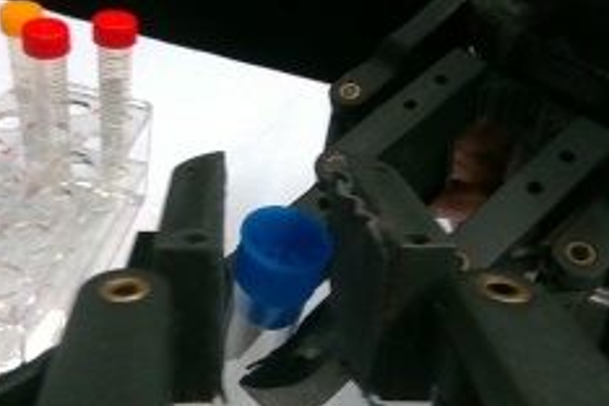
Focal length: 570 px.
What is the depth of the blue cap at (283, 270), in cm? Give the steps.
Physical size ≈ 2.2 cm
Opposite edges: (283, 206), (283, 326)
Size in the image = 326 − 206 = 120 px
Distance from the camera = focal length × physical size ÷ size in the image = 570 × 2.2 ÷ 120 = 10.4 cm
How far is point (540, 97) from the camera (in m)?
0.133
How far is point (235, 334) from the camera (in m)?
0.111
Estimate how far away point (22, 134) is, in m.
0.281
